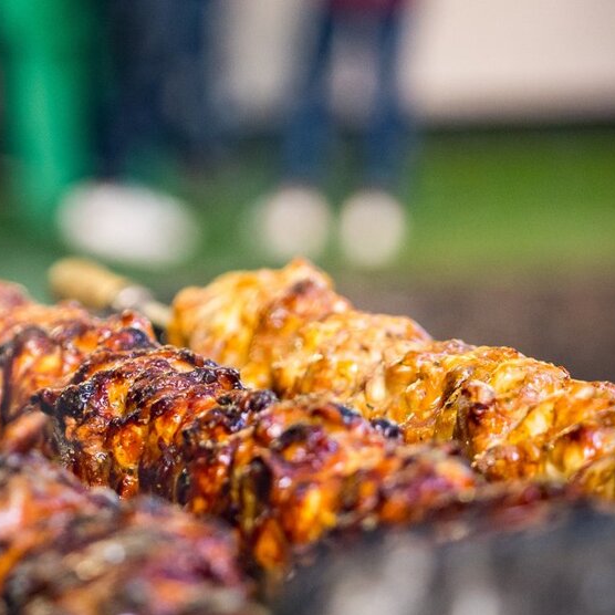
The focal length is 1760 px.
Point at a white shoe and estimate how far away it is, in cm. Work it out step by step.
Pixel: (127, 225)
Edge pixels: (58, 210), (198, 239)
Apparent size = √((198 - 58)² + (239 - 210)²) = 143 px
Real size ≈ 20.8 cm
Distance from the camera = focal length × real size / apparent size = 1760 × 20.8 / 143 = 256.0 cm
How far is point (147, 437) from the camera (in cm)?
76.8
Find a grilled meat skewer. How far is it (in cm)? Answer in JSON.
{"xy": [181, 424], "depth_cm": 75.7}
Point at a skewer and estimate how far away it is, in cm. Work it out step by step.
Pixel: (104, 290)
Edge pixels: (49, 270), (170, 314)
Apparent size = √((170 - 49)² + (314 - 270)²) = 129 px
Real size ≈ 8.0 cm
Distance from the camera = focal length × real size / apparent size = 1760 × 8.0 / 129 = 109.1 cm
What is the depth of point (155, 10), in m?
2.703
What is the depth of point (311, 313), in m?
0.894
